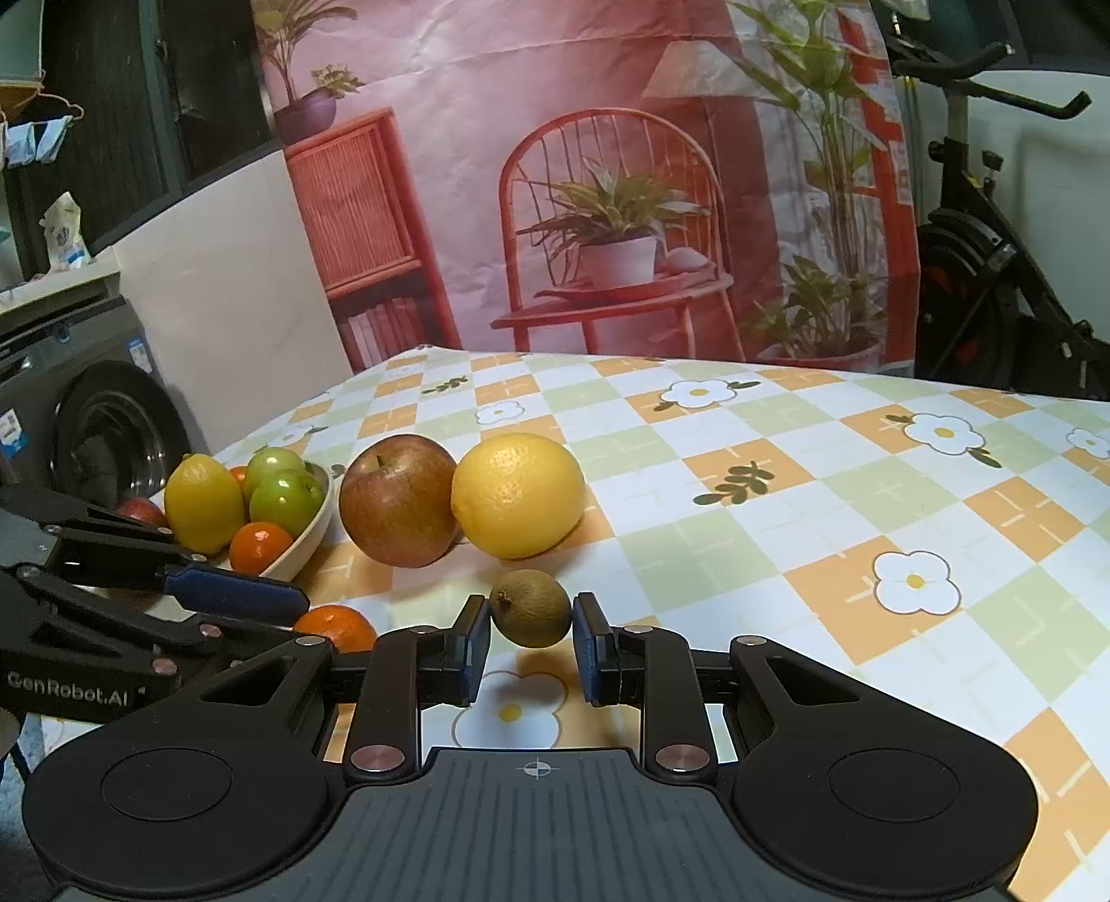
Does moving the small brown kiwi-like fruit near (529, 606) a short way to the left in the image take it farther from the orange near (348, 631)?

No.

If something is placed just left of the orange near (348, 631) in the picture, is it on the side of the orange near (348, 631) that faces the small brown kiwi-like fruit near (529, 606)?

No.

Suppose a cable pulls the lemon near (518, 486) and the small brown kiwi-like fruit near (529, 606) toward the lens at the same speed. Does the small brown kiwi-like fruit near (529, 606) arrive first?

Yes.

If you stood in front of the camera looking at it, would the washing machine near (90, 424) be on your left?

No.

